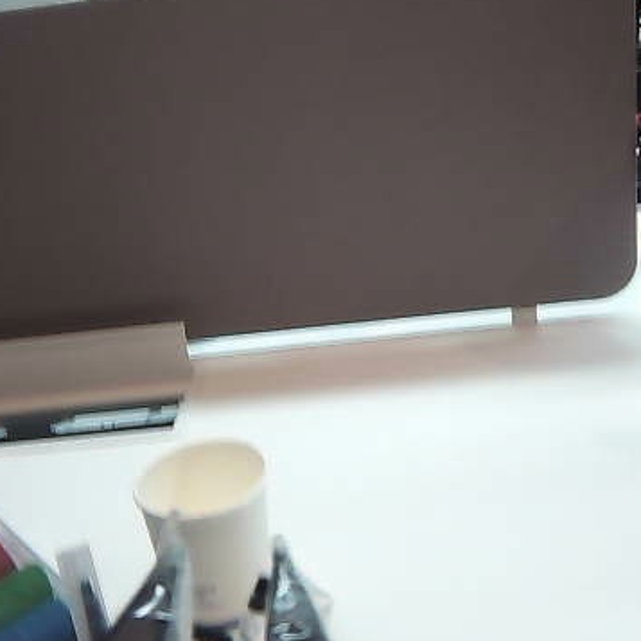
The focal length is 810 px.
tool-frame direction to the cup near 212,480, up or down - down
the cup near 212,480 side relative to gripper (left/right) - left
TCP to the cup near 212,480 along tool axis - 262 millimeters
